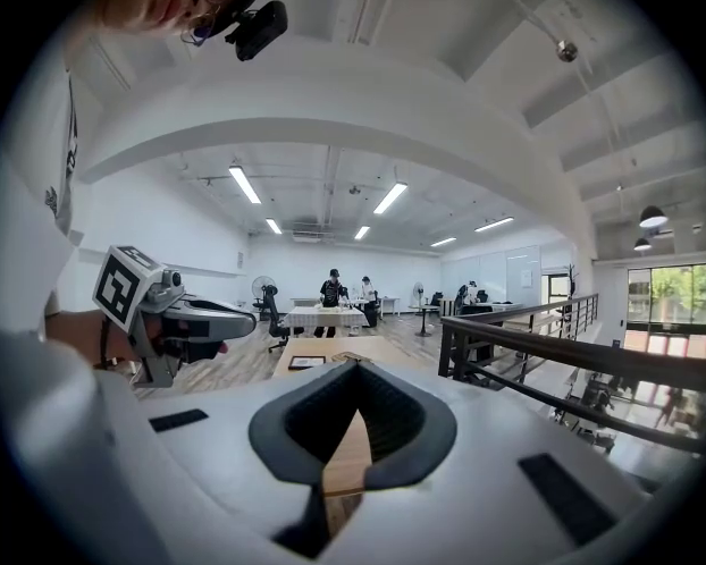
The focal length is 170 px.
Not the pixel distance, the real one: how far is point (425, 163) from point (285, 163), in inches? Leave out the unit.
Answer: 115.7
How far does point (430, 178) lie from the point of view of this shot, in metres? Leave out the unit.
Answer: 3.372
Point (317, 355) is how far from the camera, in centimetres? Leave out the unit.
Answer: 108.4
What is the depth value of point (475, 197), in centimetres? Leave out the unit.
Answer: 375.3
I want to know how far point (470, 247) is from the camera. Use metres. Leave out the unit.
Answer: 5.399
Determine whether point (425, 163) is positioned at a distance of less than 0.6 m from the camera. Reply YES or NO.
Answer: NO
